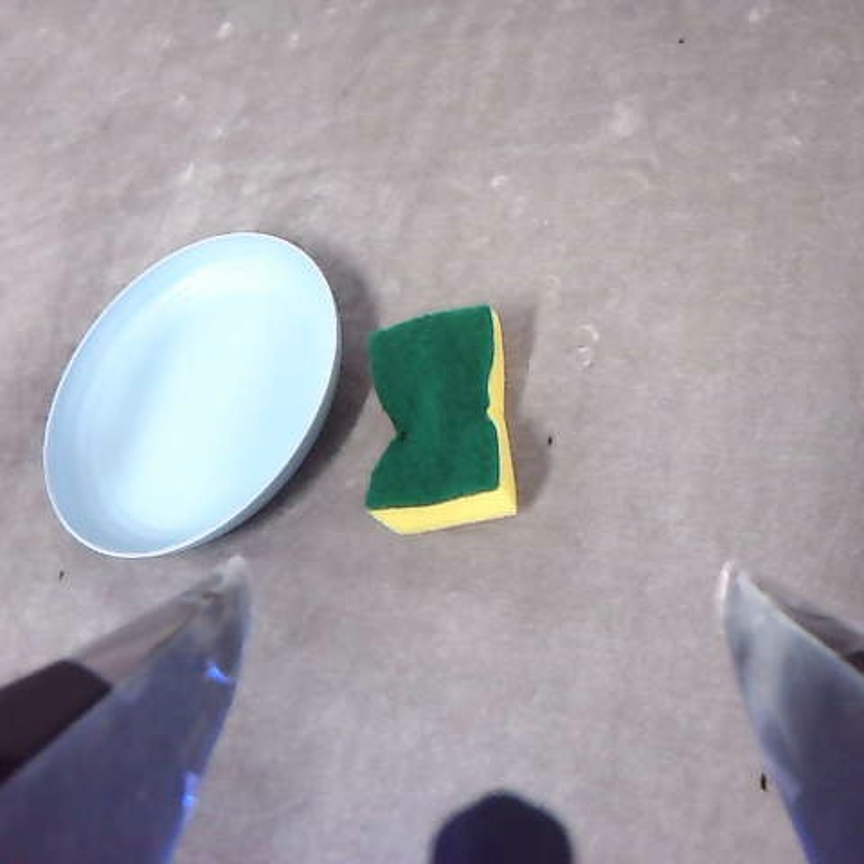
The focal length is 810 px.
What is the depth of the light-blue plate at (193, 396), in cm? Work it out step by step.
Actual size ~ 19.7 cm
Edge pixels: (66, 524), (319, 271)
Apparent size = sqrt((319 - 66)**2 + (524 - 271)**2) = 358 px
Depth = focal length * actual size / apparent size = 810 * 19.7 / 358 = 44.6 cm
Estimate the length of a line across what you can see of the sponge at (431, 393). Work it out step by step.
Actual size ~ 10.2 cm
Edge pixels: (425, 316), (444, 526)
Apparent size = sqrt((444 - 425)**2 + (526 - 316)**2) = 211 px
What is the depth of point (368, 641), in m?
0.38
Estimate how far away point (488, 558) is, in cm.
37.0
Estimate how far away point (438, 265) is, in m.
0.45
